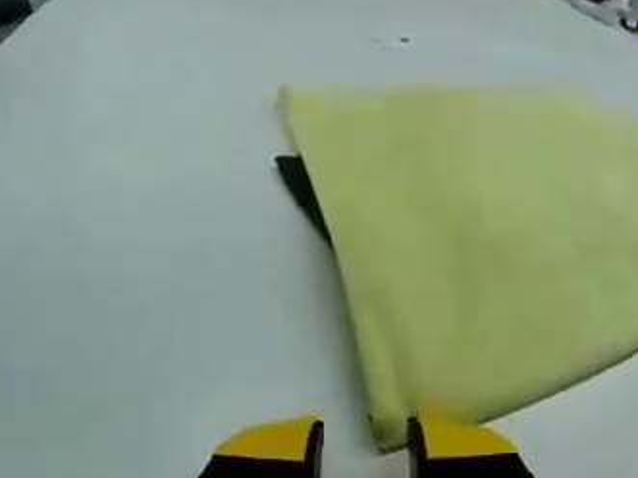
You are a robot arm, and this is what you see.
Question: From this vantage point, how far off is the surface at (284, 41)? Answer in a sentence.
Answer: The depth of the surface at (284, 41) is 13.6 in.

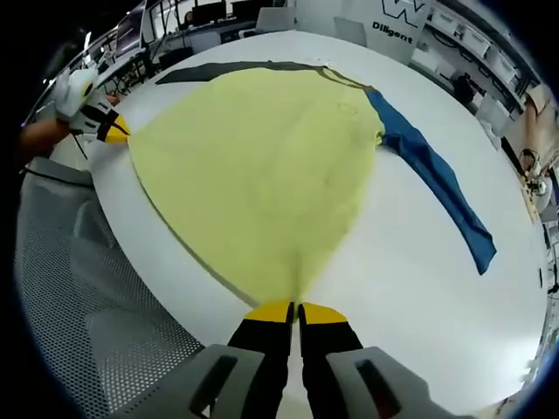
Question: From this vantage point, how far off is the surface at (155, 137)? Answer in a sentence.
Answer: The depth of the surface at (155, 137) is 8.0 in.

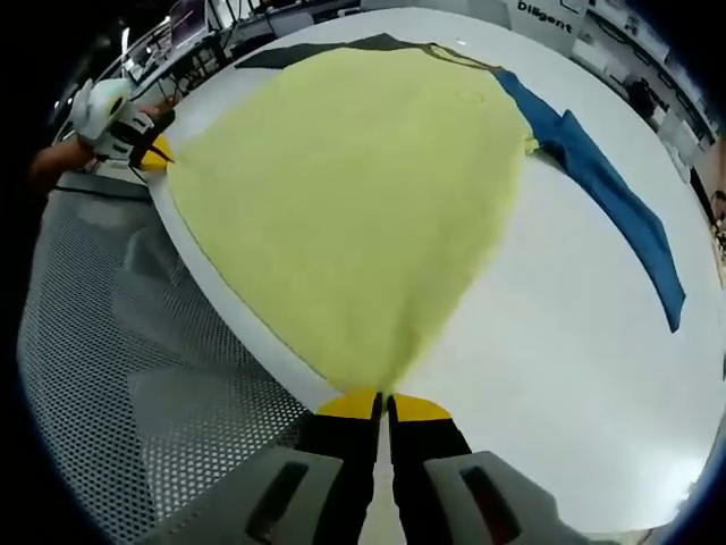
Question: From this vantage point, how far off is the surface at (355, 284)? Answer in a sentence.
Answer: The depth of the surface at (355, 284) is 5.4 in.

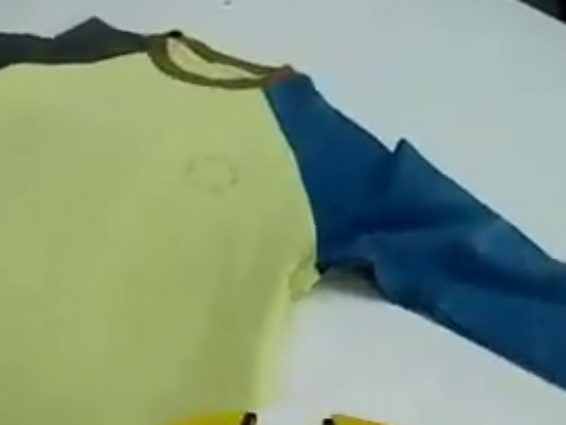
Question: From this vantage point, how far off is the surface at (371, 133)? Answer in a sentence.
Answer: The depth of the surface at (371, 133) is 13.5 in.

